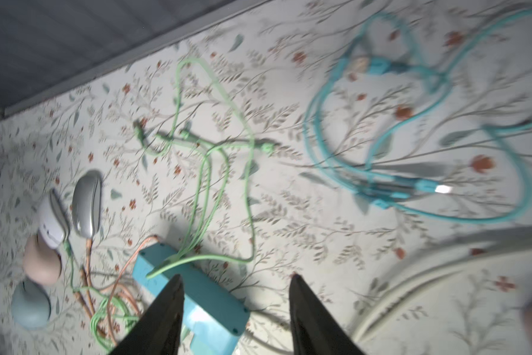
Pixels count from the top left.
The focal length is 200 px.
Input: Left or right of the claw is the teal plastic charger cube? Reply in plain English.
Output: Relative to the gripper, the teal plastic charger cube is on the left.
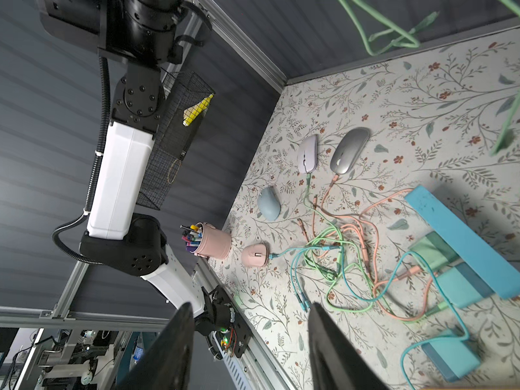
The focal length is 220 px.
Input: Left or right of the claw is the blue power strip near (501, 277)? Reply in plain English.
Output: Relative to the gripper, the blue power strip near (501, 277) is on the right.
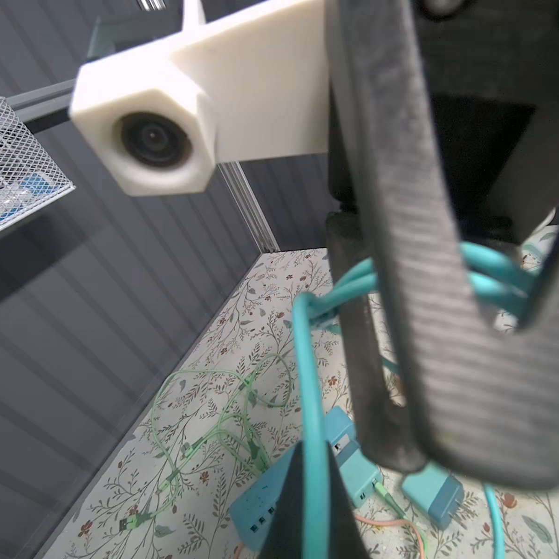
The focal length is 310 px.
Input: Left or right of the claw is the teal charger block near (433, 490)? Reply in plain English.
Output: Relative to the gripper, the teal charger block near (433, 490) is on the right.
